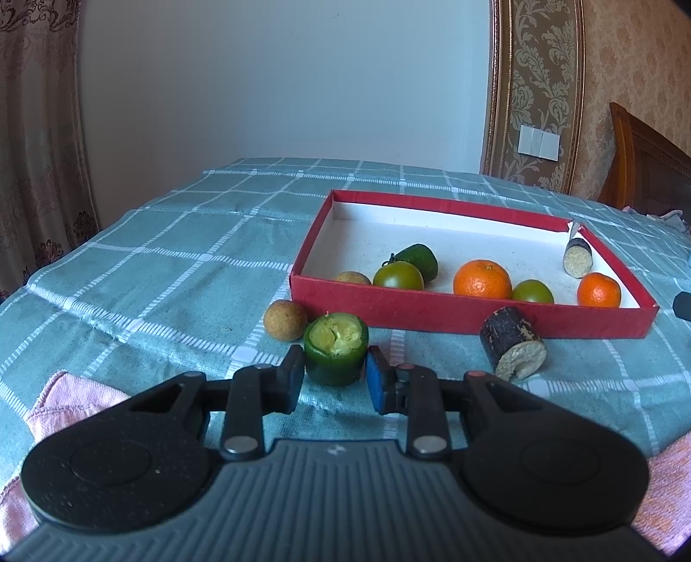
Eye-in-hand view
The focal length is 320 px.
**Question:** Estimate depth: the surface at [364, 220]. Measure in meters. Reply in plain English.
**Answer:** The surface at [364, 220] appears at a camera distance of 0.362m.

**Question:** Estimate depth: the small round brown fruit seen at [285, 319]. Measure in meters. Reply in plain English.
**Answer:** The small round brown fruit seen at [285, 319] appears at a camera distance of 0.187m.

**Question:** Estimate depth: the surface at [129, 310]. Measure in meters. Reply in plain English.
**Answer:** The surface at [129, 310] appears at a camera distance of 0.212m.

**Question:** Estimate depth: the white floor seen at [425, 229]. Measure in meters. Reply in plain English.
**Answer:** The white floor seen at [425, 229] appears at a camera distance of 0.348m.

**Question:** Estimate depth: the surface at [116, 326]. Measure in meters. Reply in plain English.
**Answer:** The surface at [116, 326] appears at a camera distance of 0.195m.

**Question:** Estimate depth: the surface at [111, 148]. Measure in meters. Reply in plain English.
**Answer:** The surface at [111, 148] appears at a camera distance of 0.766m.

